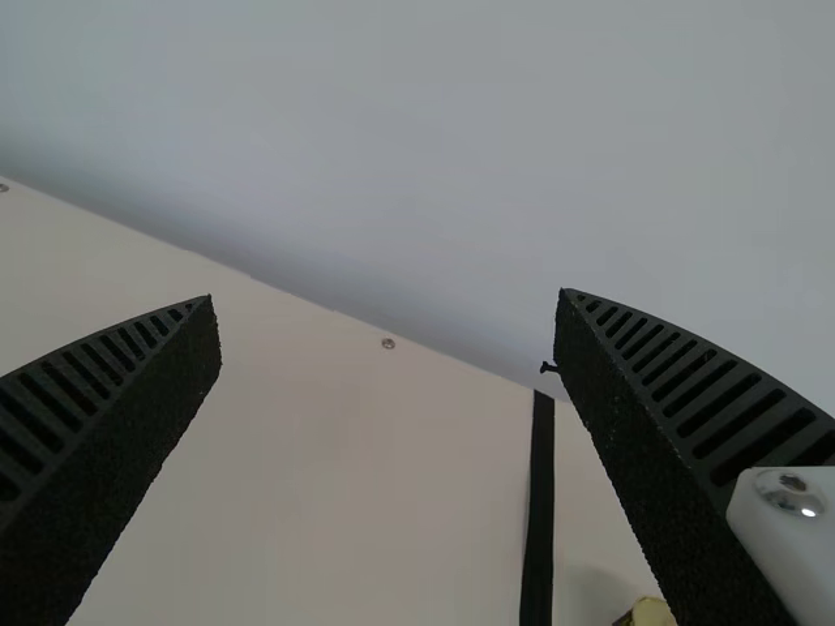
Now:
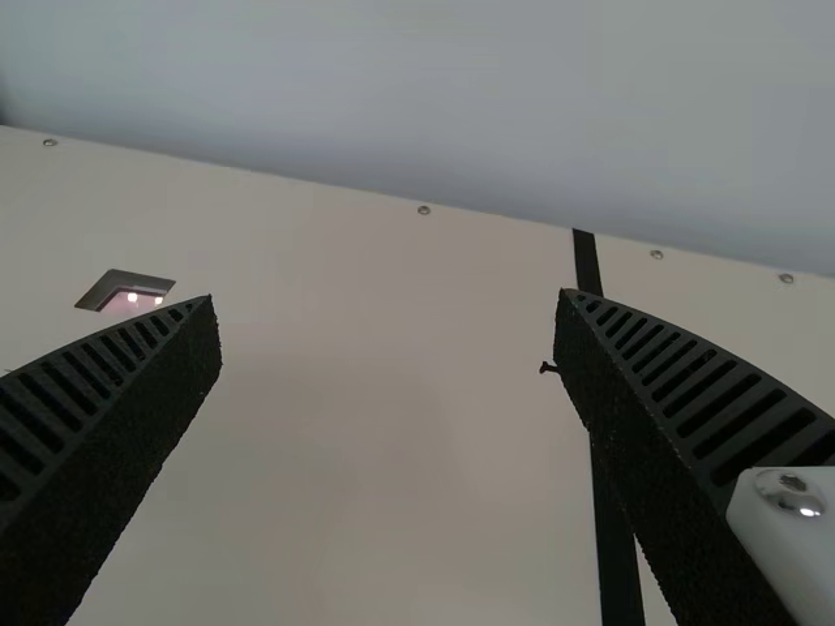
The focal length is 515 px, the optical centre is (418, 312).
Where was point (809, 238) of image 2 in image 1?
hidden
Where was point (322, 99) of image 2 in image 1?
[306, 208]
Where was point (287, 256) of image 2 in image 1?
[231, 379]
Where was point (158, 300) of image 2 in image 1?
hidden
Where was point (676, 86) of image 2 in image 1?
[658, 279]
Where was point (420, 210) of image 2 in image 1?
[384, 343]
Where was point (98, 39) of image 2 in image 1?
[83, 97]
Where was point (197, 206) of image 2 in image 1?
[146, 298]
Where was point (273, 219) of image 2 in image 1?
[225, 329]
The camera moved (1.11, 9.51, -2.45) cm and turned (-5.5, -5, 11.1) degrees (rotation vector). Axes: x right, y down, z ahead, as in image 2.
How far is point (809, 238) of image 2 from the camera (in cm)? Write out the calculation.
In image 1: hidden, so can't triangulate
Depth ≈ 57.6 cm
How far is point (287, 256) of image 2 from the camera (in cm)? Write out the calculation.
In image 1: (231, 379)
Lens distortion: small
Corrected for the turn = (231, 379) rotated by (5.5, 5, -11.1) degrees = (293, 358)
Parallax in y = 358 − 256 = 102 px
Pixels from centre = 358 − 312 = 46 px
Depth = (focal length × move down − pixels from centre × move ahead) / parallax = (515 × 9.51 − 46 × (-2.45)) / 102 = (4897.65 − (-112.7)) / 102 = 5010.35 / 102 = 49.1 cm
